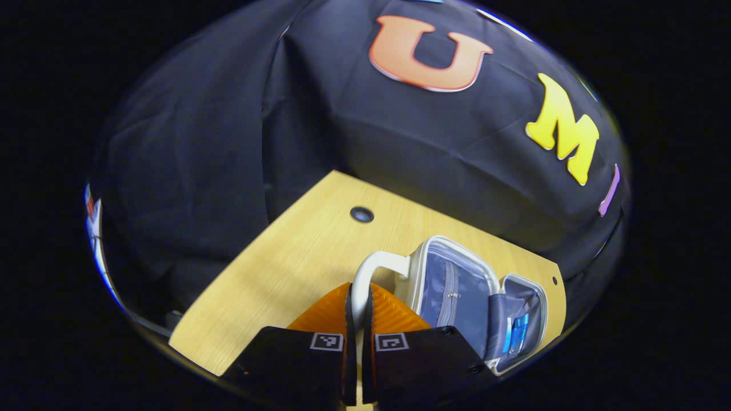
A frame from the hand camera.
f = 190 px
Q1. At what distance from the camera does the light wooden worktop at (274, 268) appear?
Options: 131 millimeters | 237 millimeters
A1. 237 millimeters

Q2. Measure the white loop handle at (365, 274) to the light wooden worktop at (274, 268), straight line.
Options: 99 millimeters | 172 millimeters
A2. 172 millimeters

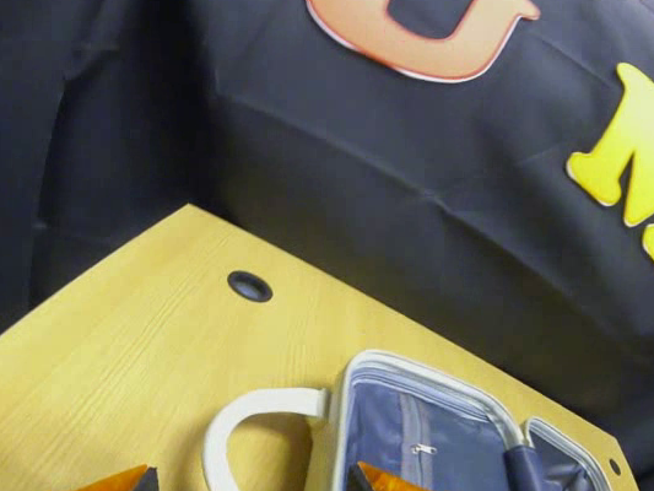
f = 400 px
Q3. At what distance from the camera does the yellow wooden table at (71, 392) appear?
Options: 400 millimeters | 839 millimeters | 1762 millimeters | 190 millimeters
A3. 190 millimeters

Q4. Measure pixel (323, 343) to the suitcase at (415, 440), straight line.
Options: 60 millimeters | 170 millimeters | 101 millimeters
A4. 170 millimeters

